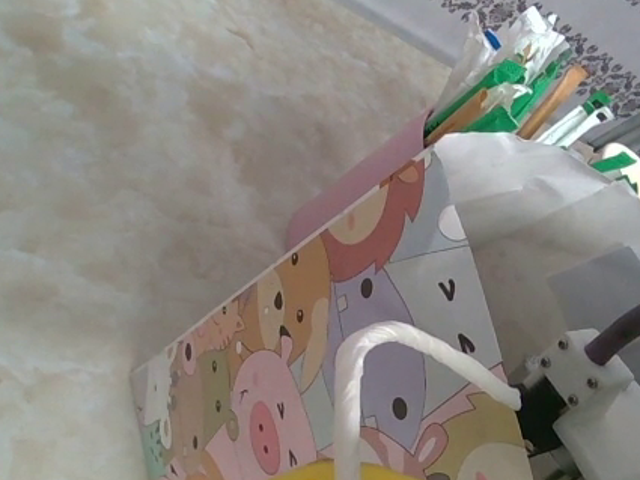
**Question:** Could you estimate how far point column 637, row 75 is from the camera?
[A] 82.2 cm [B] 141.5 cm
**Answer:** A

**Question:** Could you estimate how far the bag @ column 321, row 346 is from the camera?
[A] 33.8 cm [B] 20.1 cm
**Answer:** B

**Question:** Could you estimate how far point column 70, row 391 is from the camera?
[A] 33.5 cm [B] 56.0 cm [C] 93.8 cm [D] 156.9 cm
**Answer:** A

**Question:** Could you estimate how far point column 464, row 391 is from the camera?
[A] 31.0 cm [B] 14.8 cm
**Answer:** B

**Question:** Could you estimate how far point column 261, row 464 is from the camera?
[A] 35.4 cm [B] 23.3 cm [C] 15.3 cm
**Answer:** B

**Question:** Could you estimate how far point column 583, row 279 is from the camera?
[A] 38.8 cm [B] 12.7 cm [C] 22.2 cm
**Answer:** C

